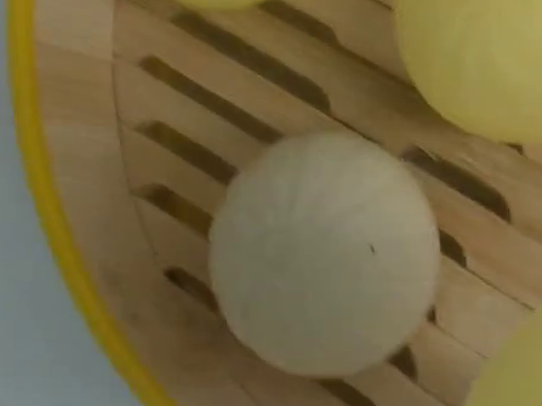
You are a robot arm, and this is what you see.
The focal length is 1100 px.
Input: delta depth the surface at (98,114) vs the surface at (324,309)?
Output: 51 millimeters
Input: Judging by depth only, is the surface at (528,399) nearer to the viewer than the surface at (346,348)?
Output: Yes
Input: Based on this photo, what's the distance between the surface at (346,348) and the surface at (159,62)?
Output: 93 millimeters
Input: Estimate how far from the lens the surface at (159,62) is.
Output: 281 millimeters
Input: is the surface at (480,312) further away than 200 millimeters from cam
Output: Yes
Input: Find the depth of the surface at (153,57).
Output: 281 millimeters
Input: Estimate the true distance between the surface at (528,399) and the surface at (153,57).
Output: 183 millimeters
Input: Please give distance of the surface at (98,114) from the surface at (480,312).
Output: 108 millimeters
